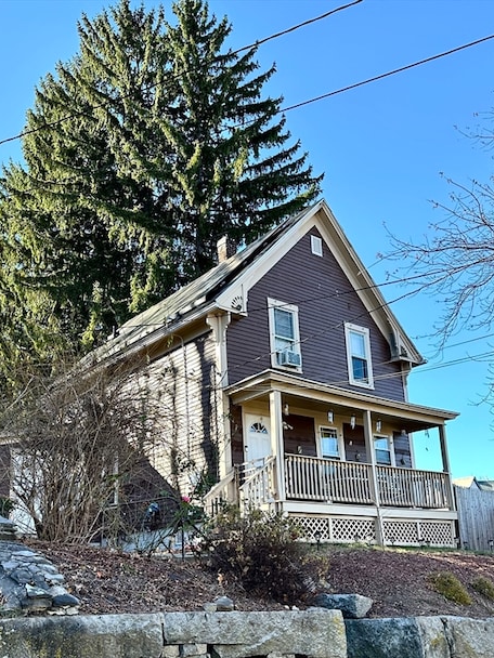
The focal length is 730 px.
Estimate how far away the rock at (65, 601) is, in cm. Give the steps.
Edge pixels: (51, 602), (78, 600)
Actual size ≈ 18.7 cm
Apparent size = sqrt((78 - 51)^2 + (602 - 600)^2) = 27 px
Depth = focal length * actual size / apparent size = 730 * 18.7 / 27 = 505.6 cm
